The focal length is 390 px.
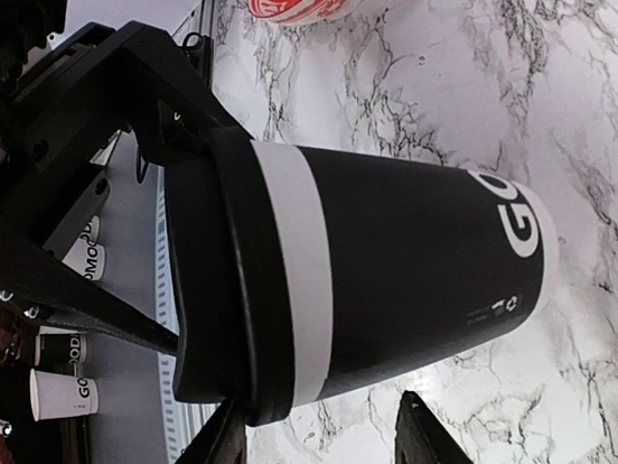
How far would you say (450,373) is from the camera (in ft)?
0.60

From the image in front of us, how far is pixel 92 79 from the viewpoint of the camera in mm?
115

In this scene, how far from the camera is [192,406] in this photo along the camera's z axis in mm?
338

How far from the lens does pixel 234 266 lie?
0.263ft

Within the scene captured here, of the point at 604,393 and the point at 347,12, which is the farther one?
the point at 347,12

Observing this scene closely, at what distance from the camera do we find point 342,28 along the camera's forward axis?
28.8 cm

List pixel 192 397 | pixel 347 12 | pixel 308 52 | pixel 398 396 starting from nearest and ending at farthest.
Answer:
pixel 192 397, pixel 398 396, pixel 347 12, pixel 308 52

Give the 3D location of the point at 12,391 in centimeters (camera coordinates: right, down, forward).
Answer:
(-78.4, 42.8, 75.6)

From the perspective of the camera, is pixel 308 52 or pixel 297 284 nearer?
pixel 297 284

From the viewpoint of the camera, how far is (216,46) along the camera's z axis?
1.453ft

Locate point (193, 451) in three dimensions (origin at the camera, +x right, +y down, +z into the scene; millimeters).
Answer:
(-24, 45, 68)

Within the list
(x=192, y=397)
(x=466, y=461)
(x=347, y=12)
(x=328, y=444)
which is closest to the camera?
(x=466, y=461)

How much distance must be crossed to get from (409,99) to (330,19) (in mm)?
126

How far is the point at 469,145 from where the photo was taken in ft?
0.65

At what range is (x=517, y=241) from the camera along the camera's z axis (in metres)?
0.11

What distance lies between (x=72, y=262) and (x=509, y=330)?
62.1cm

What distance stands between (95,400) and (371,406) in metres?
0.54

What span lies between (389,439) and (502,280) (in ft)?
0.46

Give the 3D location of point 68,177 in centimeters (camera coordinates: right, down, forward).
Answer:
(-10.1, -2.2, 14.0)

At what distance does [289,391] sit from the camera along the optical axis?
84 mm

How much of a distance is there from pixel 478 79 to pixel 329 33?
0.493 ft

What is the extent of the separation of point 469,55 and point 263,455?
12.39 inches

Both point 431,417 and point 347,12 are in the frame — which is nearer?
point 431,417
